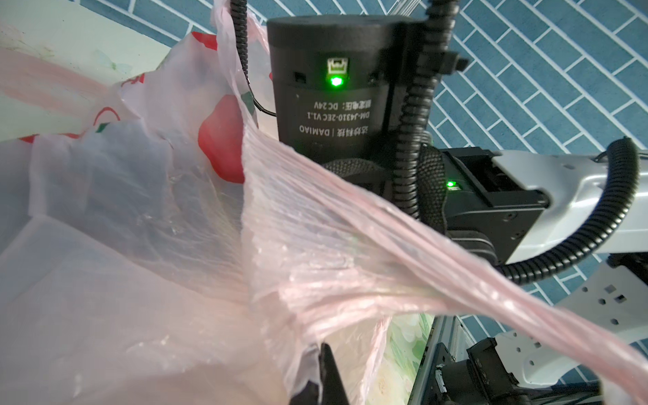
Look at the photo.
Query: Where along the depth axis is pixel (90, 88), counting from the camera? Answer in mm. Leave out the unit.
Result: 272
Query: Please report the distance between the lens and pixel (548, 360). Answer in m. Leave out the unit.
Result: 0.296
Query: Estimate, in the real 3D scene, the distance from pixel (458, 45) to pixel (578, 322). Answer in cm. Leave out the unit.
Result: 74.6
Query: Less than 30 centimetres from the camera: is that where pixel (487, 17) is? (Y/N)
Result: N
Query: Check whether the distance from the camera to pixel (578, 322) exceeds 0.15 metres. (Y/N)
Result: N
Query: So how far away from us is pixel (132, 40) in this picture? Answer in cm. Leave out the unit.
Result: 37.1
